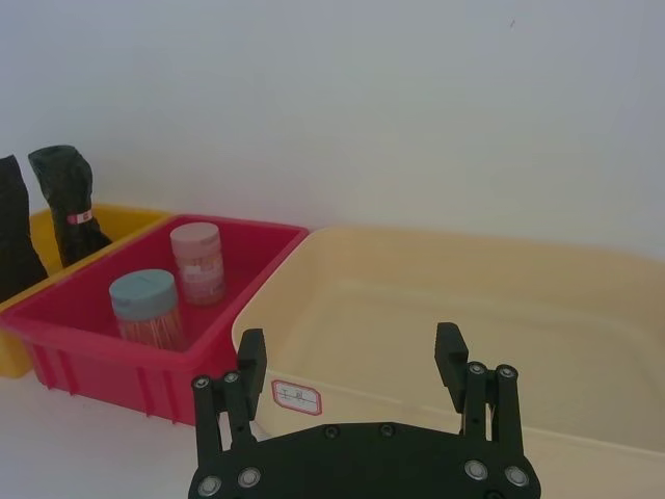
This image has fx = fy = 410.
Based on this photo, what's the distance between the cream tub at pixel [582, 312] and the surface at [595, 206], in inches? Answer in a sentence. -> That's roughly 4.3in.
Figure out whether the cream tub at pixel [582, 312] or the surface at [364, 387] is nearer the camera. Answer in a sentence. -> The surface at [364, 387] is closer to the camera.
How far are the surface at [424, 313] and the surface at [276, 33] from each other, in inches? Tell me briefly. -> About 12.9in apart.
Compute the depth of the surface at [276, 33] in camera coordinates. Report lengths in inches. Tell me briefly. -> Roughly 16.0in from the viewpoint.
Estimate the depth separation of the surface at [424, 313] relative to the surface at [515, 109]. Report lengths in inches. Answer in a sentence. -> My estimate is 2.7in.
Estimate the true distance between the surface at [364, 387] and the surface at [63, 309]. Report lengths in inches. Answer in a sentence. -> I'd say 10.8in.
